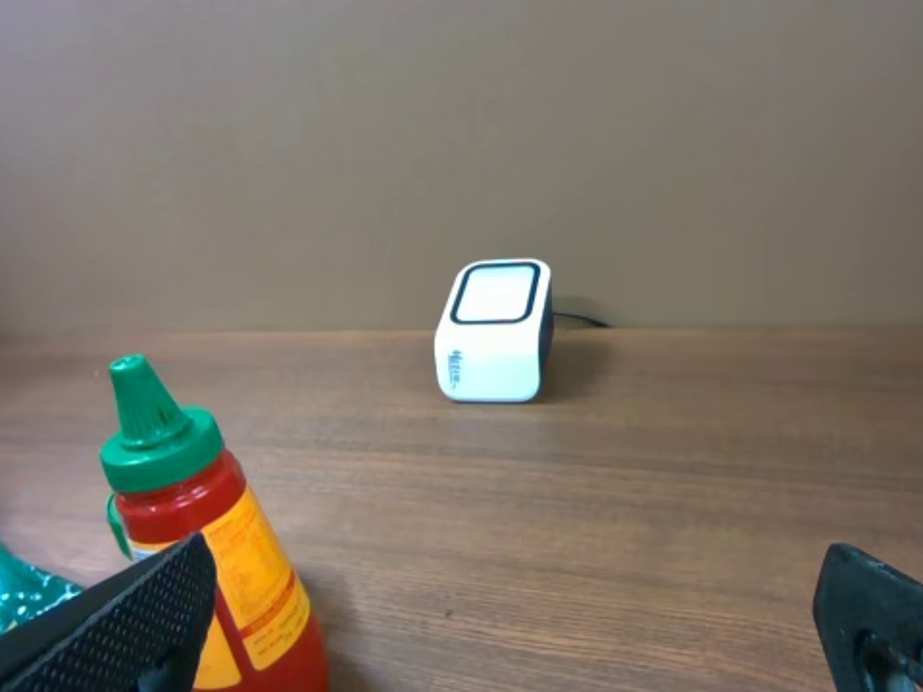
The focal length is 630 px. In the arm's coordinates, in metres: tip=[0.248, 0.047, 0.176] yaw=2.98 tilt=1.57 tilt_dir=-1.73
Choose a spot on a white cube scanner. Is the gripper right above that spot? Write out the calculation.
White cube scanner: at (497, 323)
Where the gripper would land: below the image
Gap right in the image ~ -0.033 m
Gap up in the image ~ 0.405 m
Image right, in the arm's axes = (cos(yaw), sin(yaw)) = (cos(2.98), sin(2.98)) = (-0.987, 0.161)
Image up, in the arm's axes = (-sin(yaw), cos(yaw)) = (-0.161, -0.987)
Move = gap right * image right + gap up * image up = -0.033 * (-0.987, 0.161) + 0.405 * (-0.161, -0.987) = (-0.033, -0.405) m
Target = tip + move = (0.248, 0.047) + (-0.033, -0.405) = (0.215, -0.358) m
Distance to move = sqrt((-0.033)**2 + (-0.405)**2) = 0.406 m
Lined up (within 0.02 m)? 0.406 >= 0.02, so no
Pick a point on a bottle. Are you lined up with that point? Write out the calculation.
Bottle: at (172, 469)
Where the gripper would land: below the image
Gap right in the image ~ -0.126 m
Gap up in the image ~ 0.105 m
Image right, in the arm's axes = (cos(yaw), sin(yaw)) = (cos(2.98), sin(2.98)) = (-0.987, 0.161)
Image up, in the arm's axes = (-sin(yaw), cos(yaw)) = (-0.161, -0.987)
Move = gap right * image right + gap up * image up = -0.126 * (-0.987, 0.161) + 0.105 * (-0.161, -0.987) = (0.107, -0.124) m
Target = tip + move = (0.248, 0.047) + (0.107, -0.124) = (0.355, -0.077) m
Distance to move = sqrt(0.107**2 + (-0.124)**2) = 0.164 m
Lined up (within 0.02 m)? 0.164 >= 0.02, so no
